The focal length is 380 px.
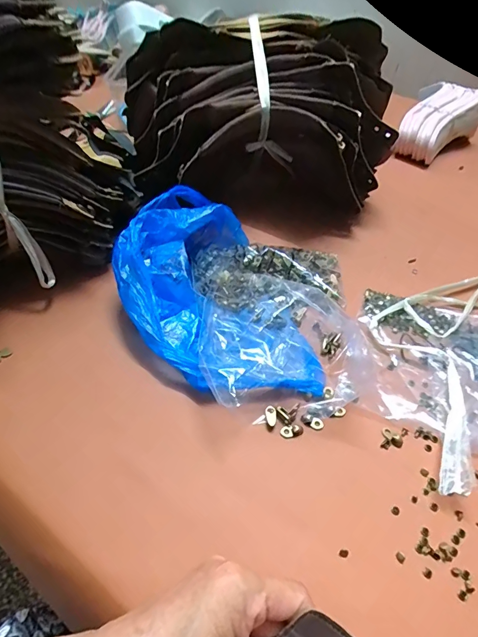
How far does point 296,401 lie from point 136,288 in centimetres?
17.5

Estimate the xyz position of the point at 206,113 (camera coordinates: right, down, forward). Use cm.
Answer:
(-3.5, -22.0, 41.9)

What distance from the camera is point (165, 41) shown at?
42.3cm

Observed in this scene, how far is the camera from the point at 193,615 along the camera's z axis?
170 mm

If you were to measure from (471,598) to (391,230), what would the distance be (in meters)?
0.406

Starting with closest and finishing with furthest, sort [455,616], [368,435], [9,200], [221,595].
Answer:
[221,595], [455,616], [368,435], [9,200]

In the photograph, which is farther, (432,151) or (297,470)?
(432,151)

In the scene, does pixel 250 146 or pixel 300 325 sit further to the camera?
pixel 250 146

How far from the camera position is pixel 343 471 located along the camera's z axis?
0.288 metres

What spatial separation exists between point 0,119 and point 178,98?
0.639 feet

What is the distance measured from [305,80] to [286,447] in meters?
0.395

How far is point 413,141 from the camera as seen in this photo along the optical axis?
2.053ft

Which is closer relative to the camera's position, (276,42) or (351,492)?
(351,492)

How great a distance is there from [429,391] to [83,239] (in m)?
0.379

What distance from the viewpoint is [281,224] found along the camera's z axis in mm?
626

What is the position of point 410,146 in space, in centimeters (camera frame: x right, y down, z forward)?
(27.2, -27.3, 63.1)

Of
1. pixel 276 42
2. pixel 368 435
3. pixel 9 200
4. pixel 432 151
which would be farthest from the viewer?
pixel 432 151

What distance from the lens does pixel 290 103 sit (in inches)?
17.59

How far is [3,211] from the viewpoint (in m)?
0.337

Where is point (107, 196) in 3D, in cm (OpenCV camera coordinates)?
(-14.0, -12.9, 40.7)

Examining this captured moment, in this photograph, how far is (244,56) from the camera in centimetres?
46.9

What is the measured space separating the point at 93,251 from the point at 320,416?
1.011 ft

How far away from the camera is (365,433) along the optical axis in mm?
310
